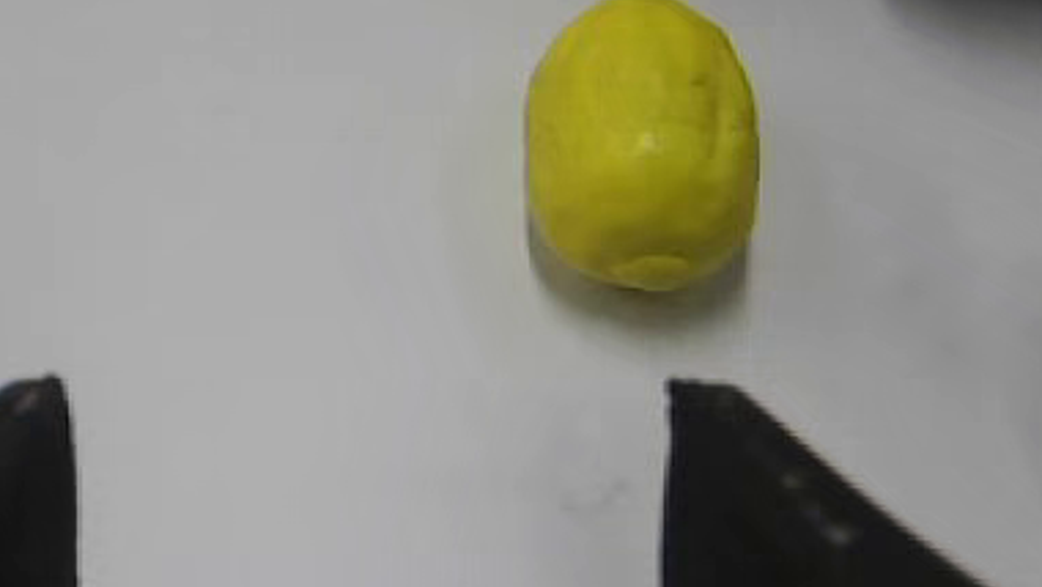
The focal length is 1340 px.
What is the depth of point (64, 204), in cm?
38.5
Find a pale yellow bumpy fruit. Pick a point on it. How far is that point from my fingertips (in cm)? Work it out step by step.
Where the fingertips would meet: pixel (362, 469), depth: about 12.0 cm
Pale yellow bumpy fruit: pixel (640, 102), depth: about 31.3 cm
Ahead = object depth - fingertip depth = 31.3 - 12.0 = 19.3 cm
Right of the fingertips: about 6.8 cm
Down from the fingertips: about -3.4 cm
Total distance = sqrt(ahead^2 + right^2 + down^2) = sqrt(19.3^2 + 6.8^2 + (-3.4)^2) = 20.7 cm
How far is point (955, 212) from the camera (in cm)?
36.0
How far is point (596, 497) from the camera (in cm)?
32.1
